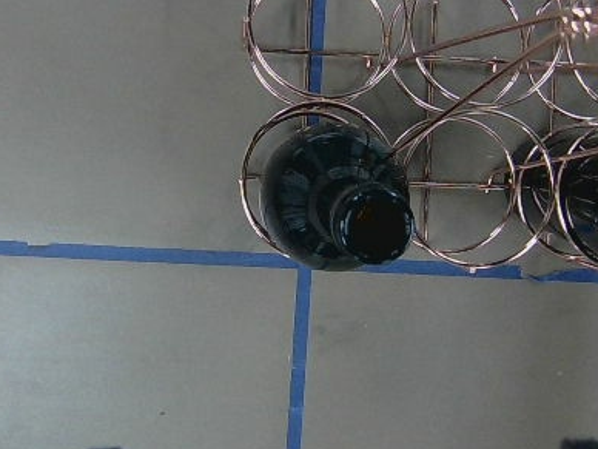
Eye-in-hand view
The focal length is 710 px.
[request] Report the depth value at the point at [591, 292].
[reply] Around 51.1 centimetres.
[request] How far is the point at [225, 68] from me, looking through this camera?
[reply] About 48.2 centimetres from the camera.
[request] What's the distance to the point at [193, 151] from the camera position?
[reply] About 48.5 centimetres from the camera.
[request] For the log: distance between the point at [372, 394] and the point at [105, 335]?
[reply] Close to 18.9 centimetres.
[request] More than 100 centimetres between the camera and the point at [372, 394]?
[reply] No
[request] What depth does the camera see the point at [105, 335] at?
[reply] About 48.9 centimetres.
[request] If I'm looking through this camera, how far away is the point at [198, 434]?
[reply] It's 49.8 centimetres away.
